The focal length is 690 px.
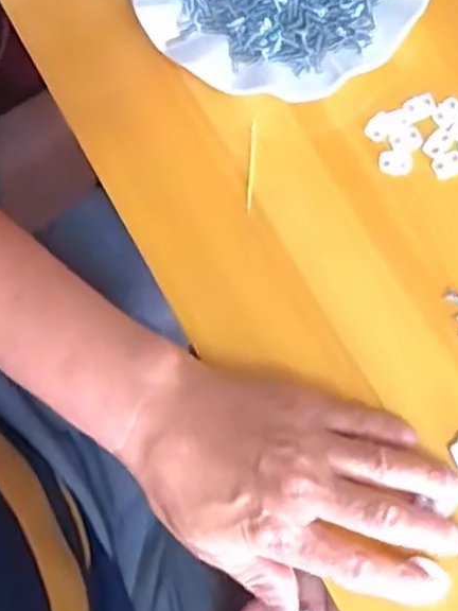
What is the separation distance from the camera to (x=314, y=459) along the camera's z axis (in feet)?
1.09

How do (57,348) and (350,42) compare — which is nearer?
(57,348)

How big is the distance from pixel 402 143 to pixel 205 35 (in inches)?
5.40

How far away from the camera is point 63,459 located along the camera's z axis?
18.30 inches

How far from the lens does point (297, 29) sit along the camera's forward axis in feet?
1.33

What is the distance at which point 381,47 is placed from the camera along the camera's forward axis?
394 millimetres

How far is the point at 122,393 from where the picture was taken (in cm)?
34.4

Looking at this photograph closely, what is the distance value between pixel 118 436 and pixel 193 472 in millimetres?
41

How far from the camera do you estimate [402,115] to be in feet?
1.31

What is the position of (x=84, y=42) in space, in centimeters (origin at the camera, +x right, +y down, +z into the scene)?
(-8.8, -16.3, 43.5)

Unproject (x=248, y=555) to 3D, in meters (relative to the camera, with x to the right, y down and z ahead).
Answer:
(0.011, 0.120, 0.341)

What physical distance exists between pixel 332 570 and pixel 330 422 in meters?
0.07

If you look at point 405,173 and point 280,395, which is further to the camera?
point 405,173

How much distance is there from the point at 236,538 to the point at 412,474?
0.298 feet

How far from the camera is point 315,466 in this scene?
331 mm

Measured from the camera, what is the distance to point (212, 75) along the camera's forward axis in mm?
407

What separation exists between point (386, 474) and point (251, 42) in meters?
0.26

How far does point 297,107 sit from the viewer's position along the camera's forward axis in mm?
423

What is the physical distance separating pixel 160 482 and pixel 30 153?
2.525 ft

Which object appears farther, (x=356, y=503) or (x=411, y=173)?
(x=411, y=173)

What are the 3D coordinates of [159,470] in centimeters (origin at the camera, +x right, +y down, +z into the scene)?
(-3.2, 7.9, 34.3)
